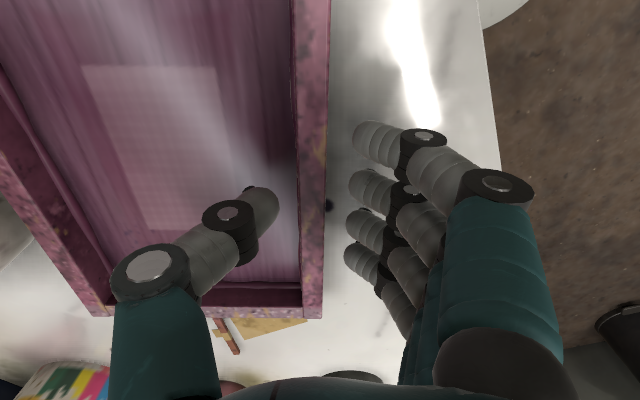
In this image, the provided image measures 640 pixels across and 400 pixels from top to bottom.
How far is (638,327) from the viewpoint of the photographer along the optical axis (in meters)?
1.297

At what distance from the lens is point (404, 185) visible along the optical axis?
0.121 m

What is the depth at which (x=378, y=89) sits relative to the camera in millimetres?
137

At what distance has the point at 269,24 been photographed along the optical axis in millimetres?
122

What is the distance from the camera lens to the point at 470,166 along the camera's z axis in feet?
0.284

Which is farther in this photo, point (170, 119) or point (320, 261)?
point (320, 261)

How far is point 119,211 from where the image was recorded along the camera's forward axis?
0.178m

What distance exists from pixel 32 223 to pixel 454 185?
0.669 ft

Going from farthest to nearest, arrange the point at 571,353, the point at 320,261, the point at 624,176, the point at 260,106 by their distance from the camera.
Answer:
the point at 571,353
the point at 624,176
the point at 320,261
the point at 260,106

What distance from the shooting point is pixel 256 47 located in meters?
0.127

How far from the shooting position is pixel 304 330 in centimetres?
25.3

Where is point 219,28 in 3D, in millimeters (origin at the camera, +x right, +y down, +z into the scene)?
(-42, -71, 123)

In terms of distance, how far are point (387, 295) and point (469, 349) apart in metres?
0.097

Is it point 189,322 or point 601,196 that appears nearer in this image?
point 189,322

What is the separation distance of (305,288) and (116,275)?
114mm

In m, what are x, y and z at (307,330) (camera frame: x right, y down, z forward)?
(-0.011, 0.112, 0.253)

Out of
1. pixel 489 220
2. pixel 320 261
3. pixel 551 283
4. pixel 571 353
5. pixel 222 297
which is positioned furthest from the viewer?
pixel 571 353

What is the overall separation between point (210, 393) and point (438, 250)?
0.075 metres

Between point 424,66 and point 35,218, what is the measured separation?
208mm

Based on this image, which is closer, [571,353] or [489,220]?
[489,220]

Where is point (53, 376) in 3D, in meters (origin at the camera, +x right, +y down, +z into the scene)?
(-0.244, 0.162, 0.271)

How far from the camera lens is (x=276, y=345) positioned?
0.878ft
